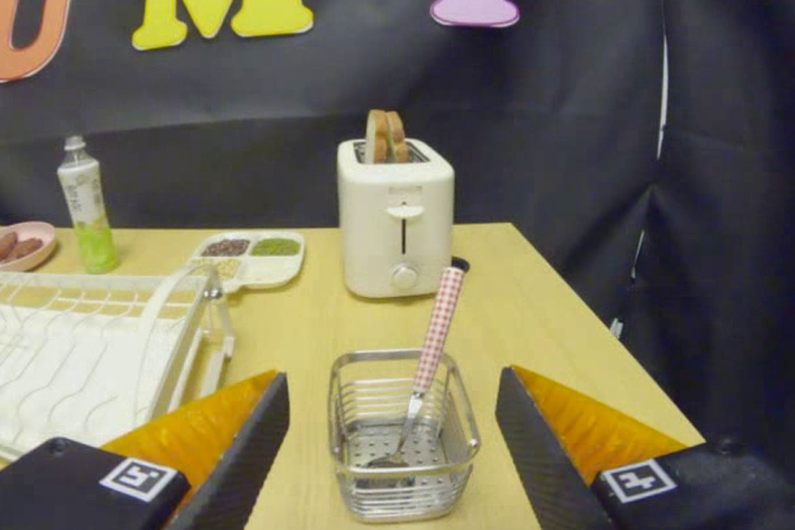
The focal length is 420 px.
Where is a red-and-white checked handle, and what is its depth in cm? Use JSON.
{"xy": [432, 357], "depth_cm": 24.0}
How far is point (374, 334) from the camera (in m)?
0.414
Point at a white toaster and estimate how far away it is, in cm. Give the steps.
Pixel: (391, 194)
Edge pixels: (339, 219), (451, 216)
Apparent size = sqrt((451 - 339)^2 + (219 - 216)^2) = 112 px
True size: about 11.9 cm
Distance from the camera = focal length * true size / apparent size = 420 * 11.9 / 112 = 44.6 cm
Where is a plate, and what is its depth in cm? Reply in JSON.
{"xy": [246, 270], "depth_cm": 50.6}
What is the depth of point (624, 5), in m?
0.681
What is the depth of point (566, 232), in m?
0.839
